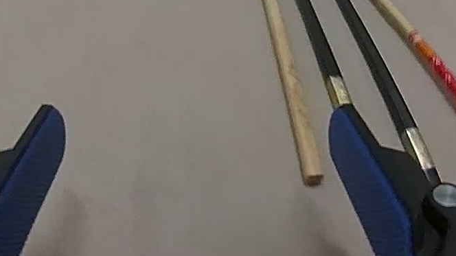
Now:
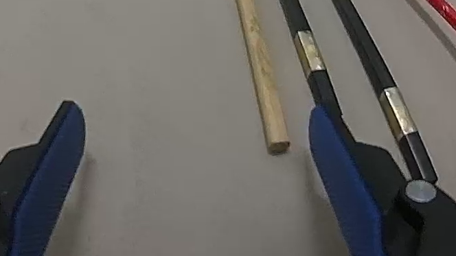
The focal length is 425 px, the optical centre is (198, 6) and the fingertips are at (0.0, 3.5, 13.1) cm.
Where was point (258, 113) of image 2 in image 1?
[294, 150]
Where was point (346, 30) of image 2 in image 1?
[373, 76]
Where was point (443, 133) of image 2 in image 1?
[455, 173]
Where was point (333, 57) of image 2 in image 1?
[360, 98]
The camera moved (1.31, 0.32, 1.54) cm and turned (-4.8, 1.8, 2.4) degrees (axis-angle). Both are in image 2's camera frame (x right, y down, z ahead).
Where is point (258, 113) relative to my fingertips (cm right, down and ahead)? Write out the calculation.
Same point in image 1: (294, 150)
Lens distortion: too large to triangulate
Depth ≈ 14.2 cm
Right of the camera ≈ 2.1 cm
Down from the camera ≈ 3.7 cm
Offset = (right, down, depth) - fingertips = (2.1, 3.7, 14.2) - (0.0, 3.5, 13.1) = (2.1, 0.2, 1.1) cm
Would the fingertips close on that exact spot? maybe
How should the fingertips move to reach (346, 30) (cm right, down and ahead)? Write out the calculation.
Same point in image 1: (373, 76)
Lens distortion: too large to triangulate
Depth ≈ 17.1 cm
Right of the camera ≈ 6.2 cm
Down from the camera ≈ 1.0 cm
Offset = (right, down, depth) - fingertips = (6.2, 1.0, 17.1) - (0.0, 3.5, 13.1) = (6.2, -2.5, 4.0) cm
Would the fingertips close on that exact spot? no
